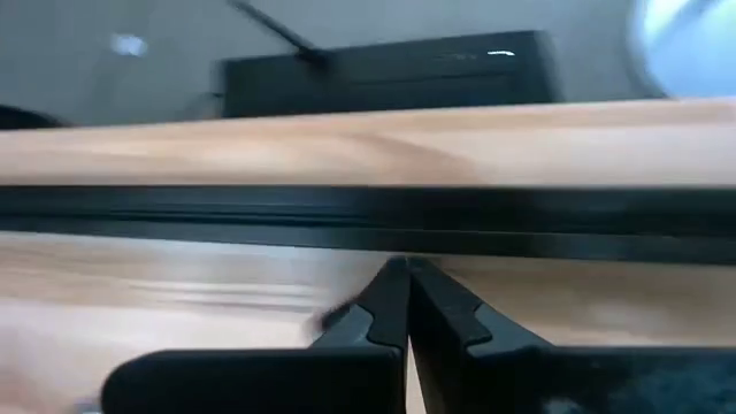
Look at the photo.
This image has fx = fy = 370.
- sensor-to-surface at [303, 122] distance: 5.5 inches
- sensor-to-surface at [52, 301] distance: 7.0 inches
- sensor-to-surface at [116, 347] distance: 6.7 inches
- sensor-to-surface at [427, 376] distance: 3.2 inches
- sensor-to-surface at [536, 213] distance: 4.7 inches
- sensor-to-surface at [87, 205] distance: 6.4 inches
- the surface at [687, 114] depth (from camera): 4.3 inches
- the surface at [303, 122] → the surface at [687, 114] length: 4.8 inches
